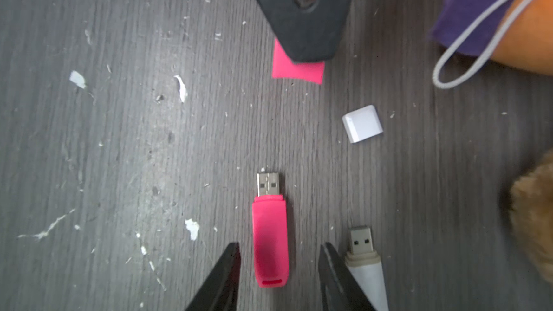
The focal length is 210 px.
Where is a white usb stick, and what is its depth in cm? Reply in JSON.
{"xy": [363, 255], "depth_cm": 11.5}
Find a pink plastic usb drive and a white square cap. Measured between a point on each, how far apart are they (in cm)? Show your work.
Pink plastic usb drive: at (270, 236), depth ≈ 11.0 cm
White square cap: at (363, 124), depth ≈ 12.0 cm
Difference across the image ≈ 7.5 cm
Depth difference = 12.0 - 11.0 = 1.0 cm
Distance = √(difference across the image² + depth difference²) = √(7.5² + 1.0²) = 7.6 cm
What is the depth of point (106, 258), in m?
0.117
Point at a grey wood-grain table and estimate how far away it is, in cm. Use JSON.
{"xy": [122, 137], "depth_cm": 12.3}
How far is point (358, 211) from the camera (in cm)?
12.3
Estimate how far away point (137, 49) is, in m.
0.128
